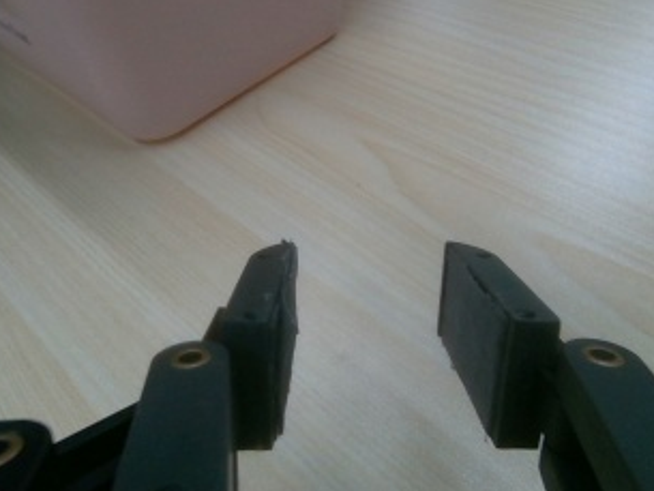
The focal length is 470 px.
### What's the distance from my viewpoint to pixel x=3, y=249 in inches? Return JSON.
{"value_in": 7.4}

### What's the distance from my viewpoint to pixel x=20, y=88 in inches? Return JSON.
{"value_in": 10.4}

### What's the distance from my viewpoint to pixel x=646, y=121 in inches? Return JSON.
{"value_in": 8.1}

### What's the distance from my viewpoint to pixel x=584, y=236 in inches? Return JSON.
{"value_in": 6.7}

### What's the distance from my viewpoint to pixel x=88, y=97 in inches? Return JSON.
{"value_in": 8.9}

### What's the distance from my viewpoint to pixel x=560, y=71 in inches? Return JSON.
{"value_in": 9.2}

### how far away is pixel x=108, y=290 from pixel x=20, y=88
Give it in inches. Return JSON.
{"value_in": 6.7}

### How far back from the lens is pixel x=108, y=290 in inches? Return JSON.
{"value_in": 6.8}

